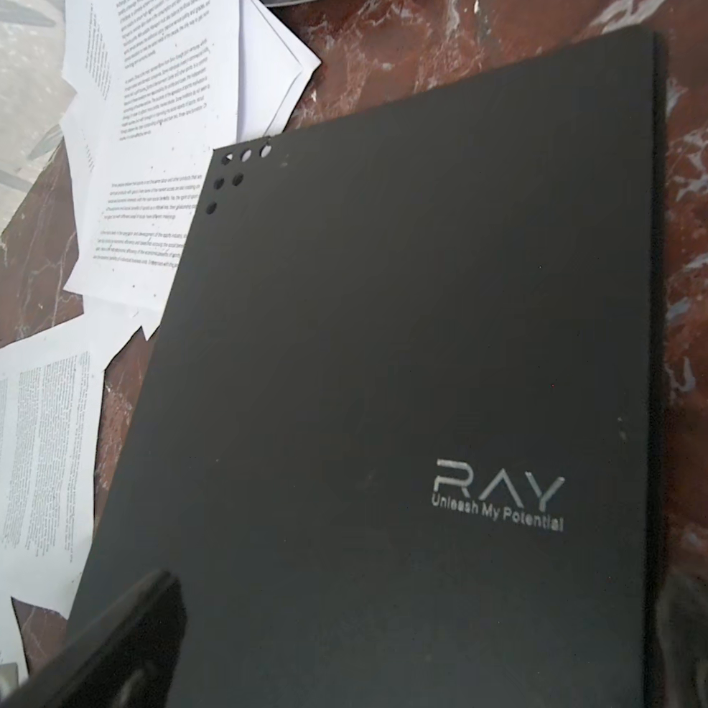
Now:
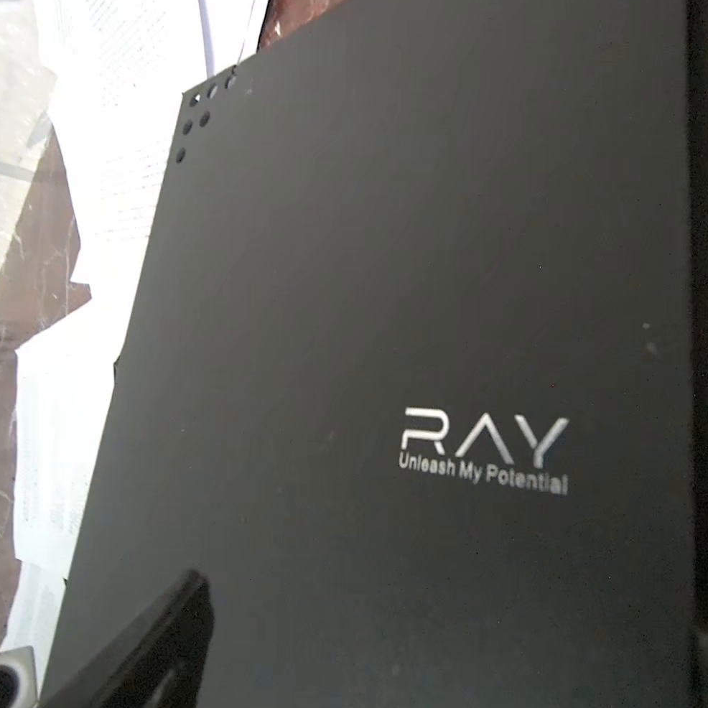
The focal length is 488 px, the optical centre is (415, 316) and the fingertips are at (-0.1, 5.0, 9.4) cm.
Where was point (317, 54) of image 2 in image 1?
[351, 146]
